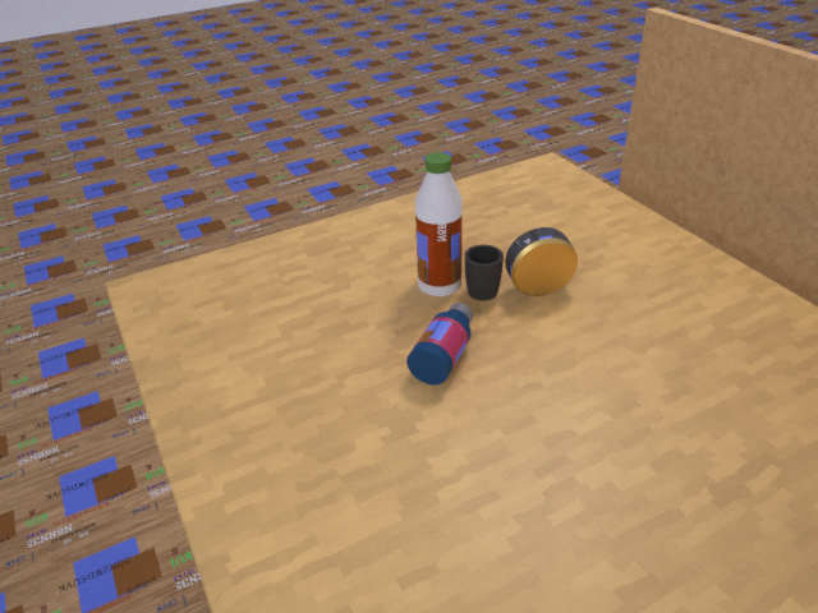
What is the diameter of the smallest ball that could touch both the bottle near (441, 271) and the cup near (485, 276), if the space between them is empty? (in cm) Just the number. 0.6
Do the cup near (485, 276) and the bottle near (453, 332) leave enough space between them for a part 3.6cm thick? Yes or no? Yes.
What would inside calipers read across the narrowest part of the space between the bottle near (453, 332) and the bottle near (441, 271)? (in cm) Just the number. 6.2
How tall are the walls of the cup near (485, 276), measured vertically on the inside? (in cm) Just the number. 5.1
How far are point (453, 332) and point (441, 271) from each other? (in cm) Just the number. 12.8
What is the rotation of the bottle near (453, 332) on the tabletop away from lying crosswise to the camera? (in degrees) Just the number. 66
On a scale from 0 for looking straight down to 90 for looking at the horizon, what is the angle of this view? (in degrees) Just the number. 53
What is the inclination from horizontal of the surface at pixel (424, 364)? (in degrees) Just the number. 90
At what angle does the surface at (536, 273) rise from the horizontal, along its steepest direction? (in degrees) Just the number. 90
